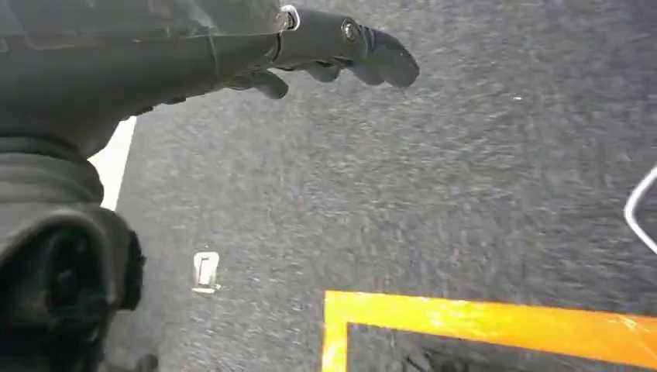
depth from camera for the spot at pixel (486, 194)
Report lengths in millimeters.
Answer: 486 millimeters
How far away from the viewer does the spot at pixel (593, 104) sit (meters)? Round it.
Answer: 0.43 meters
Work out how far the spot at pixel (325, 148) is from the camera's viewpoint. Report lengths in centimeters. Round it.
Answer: 70 centimeters
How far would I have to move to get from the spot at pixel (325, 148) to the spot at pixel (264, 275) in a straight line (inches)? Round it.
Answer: 12 inches
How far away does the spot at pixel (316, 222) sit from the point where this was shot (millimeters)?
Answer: 669 millimeters
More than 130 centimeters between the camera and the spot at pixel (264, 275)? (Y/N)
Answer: N
